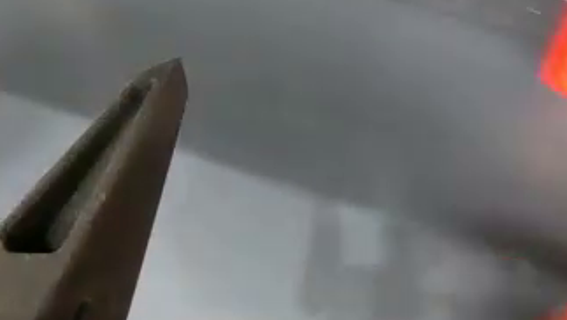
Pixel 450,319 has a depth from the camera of 29 centimetres.
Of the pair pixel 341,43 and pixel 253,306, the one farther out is pixel 341,43.
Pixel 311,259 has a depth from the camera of 31 centimetres.
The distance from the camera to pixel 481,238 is 30 centimetres.
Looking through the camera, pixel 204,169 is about 34 centimetres away.
